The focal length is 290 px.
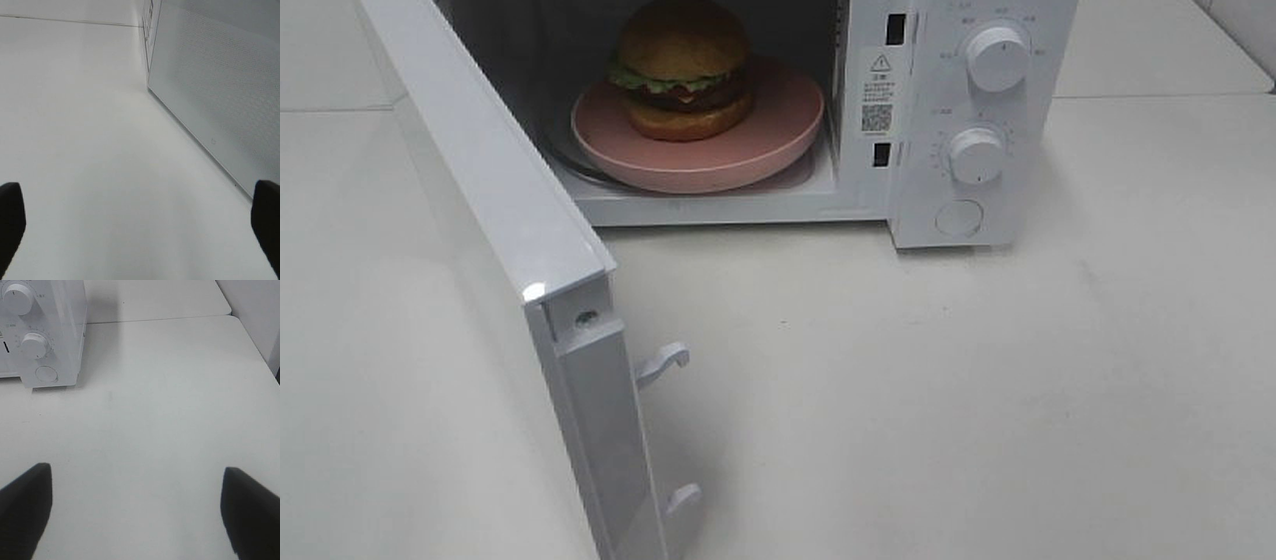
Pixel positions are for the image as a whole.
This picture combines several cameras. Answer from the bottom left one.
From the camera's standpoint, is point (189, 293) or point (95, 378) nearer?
point (95, 378)

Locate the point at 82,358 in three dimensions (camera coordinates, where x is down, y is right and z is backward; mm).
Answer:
(-126, -117, -591)

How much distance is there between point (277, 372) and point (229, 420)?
0.657 feet

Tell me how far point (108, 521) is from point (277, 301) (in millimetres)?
456

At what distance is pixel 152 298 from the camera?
0.751 m

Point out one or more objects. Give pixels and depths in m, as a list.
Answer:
- white wall (268, 310): 0.545 m

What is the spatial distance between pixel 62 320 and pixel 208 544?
0.362 meters

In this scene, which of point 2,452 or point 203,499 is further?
point 2,452

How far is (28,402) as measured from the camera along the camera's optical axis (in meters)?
0.513

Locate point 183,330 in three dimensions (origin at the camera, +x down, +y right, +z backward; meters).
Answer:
(-0.200, 0.097, -0.649)

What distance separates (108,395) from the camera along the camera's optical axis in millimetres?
518

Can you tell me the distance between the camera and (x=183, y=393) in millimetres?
515

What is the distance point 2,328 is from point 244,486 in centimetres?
42.1

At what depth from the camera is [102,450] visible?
43.9 centimetres

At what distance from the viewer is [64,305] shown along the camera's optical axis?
1.456ft

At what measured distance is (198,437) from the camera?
44.9cm

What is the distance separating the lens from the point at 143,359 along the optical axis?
1.921 feet

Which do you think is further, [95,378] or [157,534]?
[95,378]
